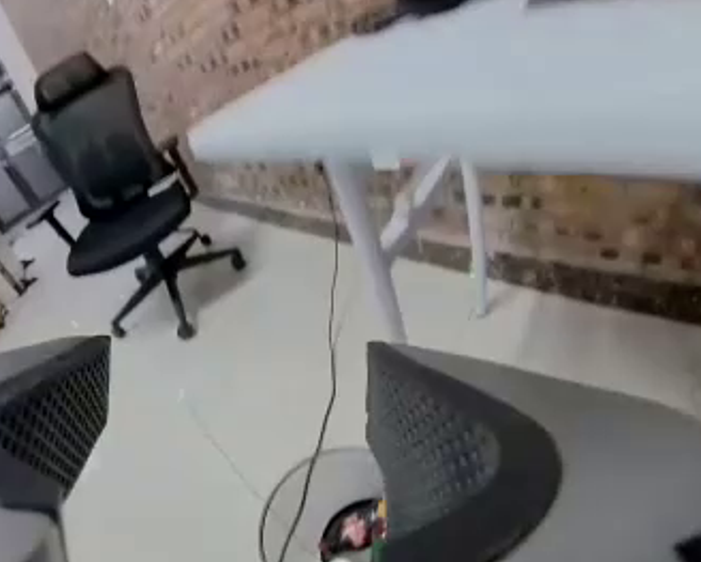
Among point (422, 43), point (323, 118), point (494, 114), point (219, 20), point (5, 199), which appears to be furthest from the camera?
point (5, 199)

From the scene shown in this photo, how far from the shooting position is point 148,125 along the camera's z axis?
1.71 m

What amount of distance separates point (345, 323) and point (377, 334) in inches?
4.34

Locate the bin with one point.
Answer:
[289, 528]

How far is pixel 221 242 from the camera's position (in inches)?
63.35

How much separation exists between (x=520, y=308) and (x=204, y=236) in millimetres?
1421

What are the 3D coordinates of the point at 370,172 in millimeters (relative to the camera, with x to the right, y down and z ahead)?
(74, -332, 993)

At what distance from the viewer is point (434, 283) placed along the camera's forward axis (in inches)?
42.73

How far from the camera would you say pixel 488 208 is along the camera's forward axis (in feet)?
2.85

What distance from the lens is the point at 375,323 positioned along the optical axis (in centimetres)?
103.8

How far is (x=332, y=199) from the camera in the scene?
120.5 centimetres

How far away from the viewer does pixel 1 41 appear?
6.840 feet

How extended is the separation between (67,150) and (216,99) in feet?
2.38

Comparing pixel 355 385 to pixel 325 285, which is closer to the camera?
pixel 355 385

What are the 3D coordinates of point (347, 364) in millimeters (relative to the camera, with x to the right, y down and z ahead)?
(-5, 234, 962)

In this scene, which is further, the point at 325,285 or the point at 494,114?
the point at 325,285

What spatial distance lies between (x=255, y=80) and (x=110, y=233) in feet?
2.63

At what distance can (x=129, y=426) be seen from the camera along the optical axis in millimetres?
903
